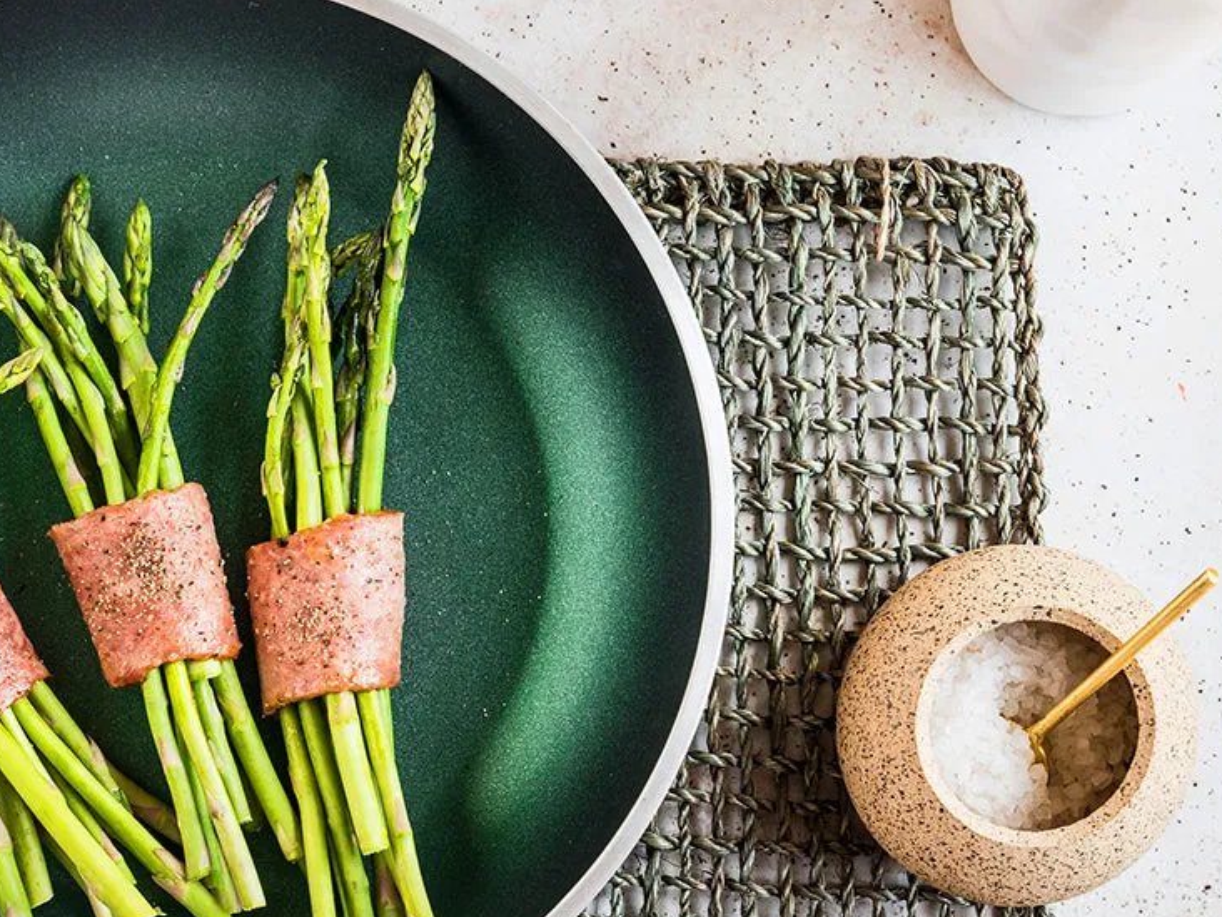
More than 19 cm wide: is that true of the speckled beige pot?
No.
